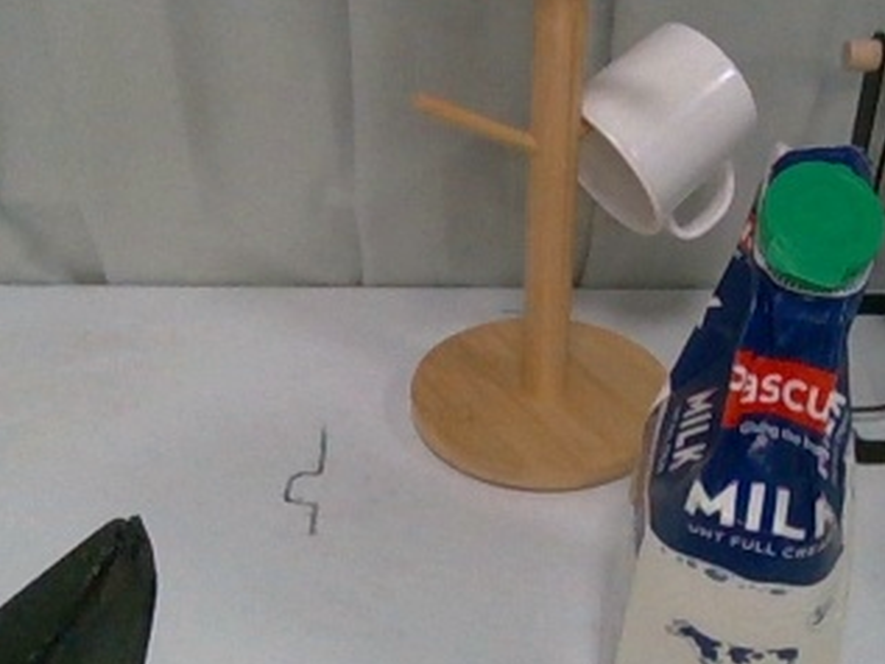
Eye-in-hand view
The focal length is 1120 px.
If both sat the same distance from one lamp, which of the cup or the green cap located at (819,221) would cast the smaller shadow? the green cap
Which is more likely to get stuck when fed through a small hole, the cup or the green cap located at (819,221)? the cup
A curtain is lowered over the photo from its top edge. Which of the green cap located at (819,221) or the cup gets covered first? the cup
